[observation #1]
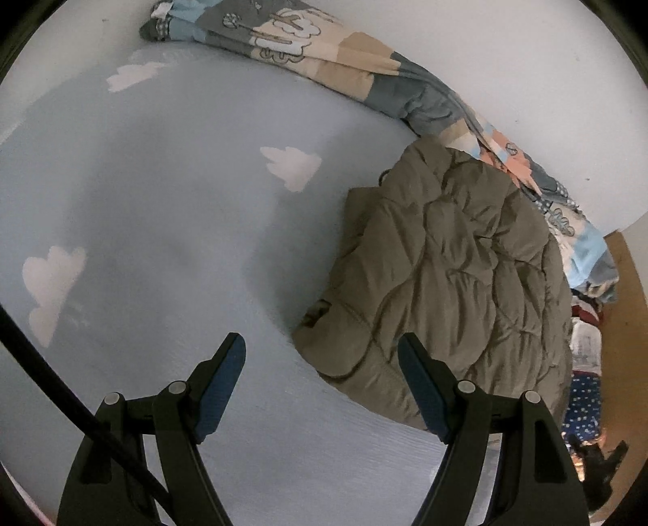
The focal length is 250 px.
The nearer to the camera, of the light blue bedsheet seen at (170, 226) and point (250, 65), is the light blue bedsheet seen at (170, 226).
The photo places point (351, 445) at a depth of 175 millimeters.
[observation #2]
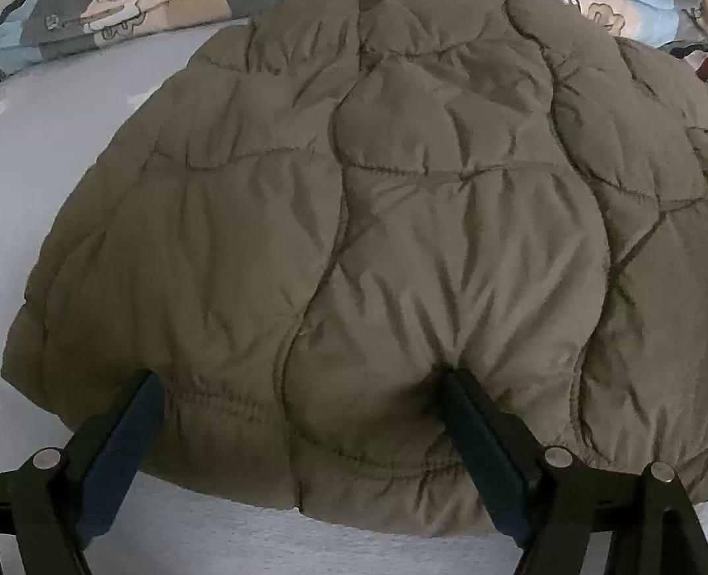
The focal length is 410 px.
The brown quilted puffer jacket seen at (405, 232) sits 131 millimeters from the camera.
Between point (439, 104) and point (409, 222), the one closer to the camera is point (409, 222).
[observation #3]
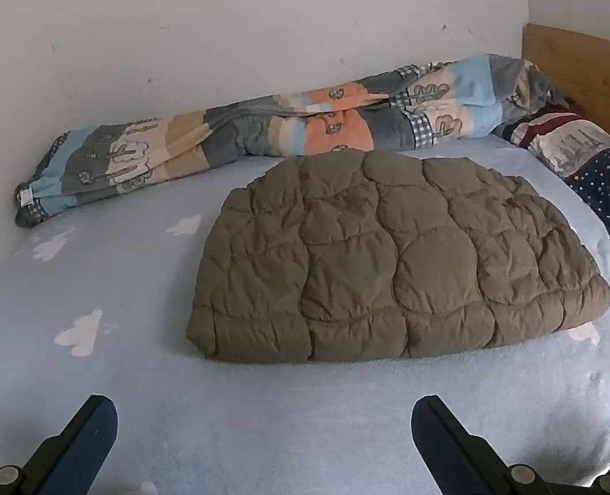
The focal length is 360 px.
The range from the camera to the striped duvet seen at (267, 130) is 902 millimeters.
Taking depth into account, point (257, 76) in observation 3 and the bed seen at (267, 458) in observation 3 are 1287 millimeters apart.
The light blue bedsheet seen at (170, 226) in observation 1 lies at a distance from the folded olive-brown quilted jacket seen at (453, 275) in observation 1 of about 242 millimeters.
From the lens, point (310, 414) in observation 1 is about 176 millimeters away.
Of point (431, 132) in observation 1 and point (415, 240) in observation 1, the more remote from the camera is point (431, 132) in observation 1.
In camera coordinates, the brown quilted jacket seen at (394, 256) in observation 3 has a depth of 378 millimeters.
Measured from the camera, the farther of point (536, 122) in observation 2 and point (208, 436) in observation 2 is point (536, 122) in observation 2.
